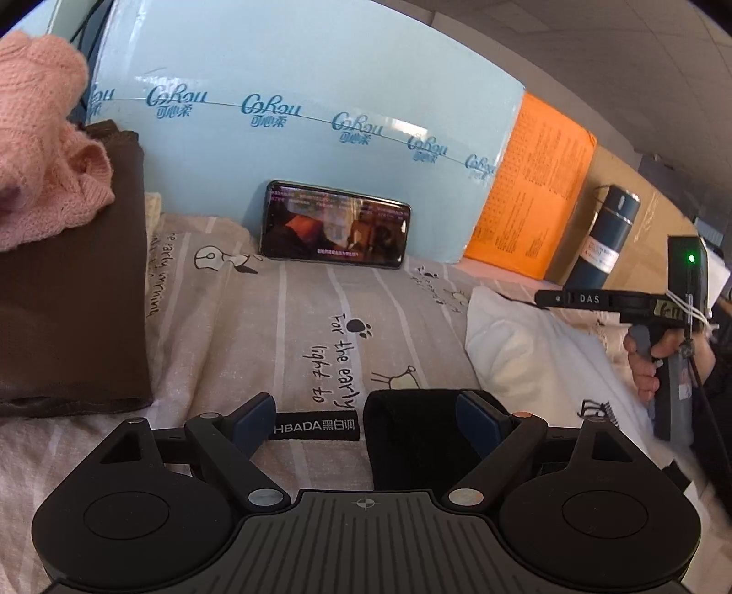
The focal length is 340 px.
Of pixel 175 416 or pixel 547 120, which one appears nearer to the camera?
pixel 175 416

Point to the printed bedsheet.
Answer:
(298, 320)

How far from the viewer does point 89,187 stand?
0.122 metres

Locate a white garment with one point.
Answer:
(526, 352)

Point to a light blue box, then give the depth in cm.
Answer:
(298, 92), 25.2 cm

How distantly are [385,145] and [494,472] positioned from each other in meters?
0.324

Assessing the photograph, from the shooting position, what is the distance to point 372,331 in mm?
237

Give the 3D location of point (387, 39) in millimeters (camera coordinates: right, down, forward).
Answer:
(20, -264, 249)

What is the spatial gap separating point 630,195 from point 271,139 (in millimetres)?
524

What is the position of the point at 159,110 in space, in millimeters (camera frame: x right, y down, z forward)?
(-174, -171, 209)

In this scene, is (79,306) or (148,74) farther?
(148,74)

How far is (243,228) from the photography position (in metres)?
0.296

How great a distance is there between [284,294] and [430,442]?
0.149m

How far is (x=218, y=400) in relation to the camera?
148mm

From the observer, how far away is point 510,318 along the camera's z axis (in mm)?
263

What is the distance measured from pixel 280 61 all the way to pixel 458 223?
28.8 cm

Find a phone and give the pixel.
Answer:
(336, 226)

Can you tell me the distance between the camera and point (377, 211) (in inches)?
13.64

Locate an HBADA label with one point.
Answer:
[316, 427]

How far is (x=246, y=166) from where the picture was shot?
0.273 metres

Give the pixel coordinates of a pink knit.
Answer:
(41,137)

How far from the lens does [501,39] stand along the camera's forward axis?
2875 millimetres

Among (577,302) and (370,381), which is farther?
(577,302)
